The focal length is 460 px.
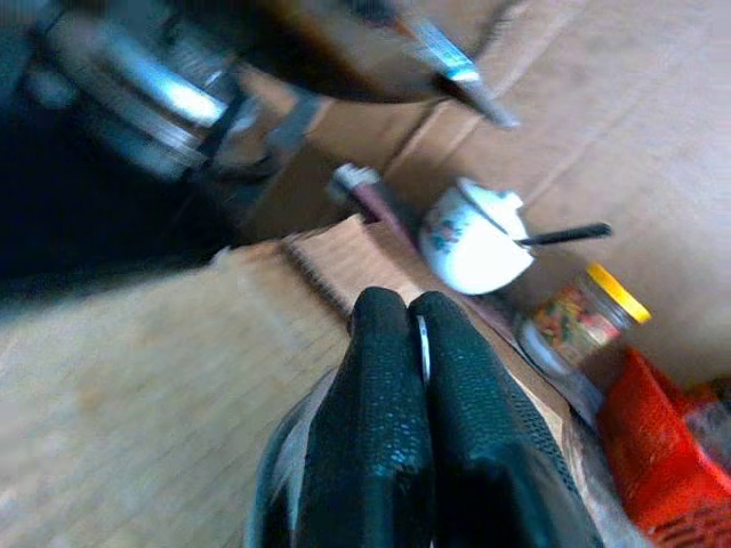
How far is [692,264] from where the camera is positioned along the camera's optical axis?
1.619 ft

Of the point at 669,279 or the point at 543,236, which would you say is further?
the point at 669,279

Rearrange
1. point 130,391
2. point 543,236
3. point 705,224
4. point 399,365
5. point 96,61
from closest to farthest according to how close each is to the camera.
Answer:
point 399,365 < point 130,391 < point 96,61 < point 543,236 < point 705,224

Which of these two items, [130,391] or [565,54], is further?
[565,54]

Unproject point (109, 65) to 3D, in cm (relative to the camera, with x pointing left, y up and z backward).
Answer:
(15.9, 12.8, -29.0)

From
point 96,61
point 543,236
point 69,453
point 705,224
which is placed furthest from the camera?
point 705,224

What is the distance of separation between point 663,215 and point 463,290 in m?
0.232

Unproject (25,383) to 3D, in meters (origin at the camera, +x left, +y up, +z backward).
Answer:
(0.089, -0.030, -0.123)

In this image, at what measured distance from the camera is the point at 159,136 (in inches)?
11.42

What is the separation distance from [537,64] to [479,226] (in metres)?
0.215

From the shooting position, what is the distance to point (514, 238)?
44.8 cm

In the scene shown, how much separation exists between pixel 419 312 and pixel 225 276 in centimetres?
15.5

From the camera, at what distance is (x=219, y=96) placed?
324 millimetres

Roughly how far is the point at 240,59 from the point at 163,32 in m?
0.057

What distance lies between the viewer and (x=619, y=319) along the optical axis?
0.446 m

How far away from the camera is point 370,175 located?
549 mm

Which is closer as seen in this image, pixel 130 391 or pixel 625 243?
pixel 130 391

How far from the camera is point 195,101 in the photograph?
1.026ft

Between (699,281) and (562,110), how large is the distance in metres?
0.235

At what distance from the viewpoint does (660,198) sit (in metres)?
0.493

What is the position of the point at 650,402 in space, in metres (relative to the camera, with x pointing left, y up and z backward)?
(-0.256, -0.118, -0.412)

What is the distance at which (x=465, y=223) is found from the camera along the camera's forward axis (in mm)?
447

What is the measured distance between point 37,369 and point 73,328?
20 millimetres
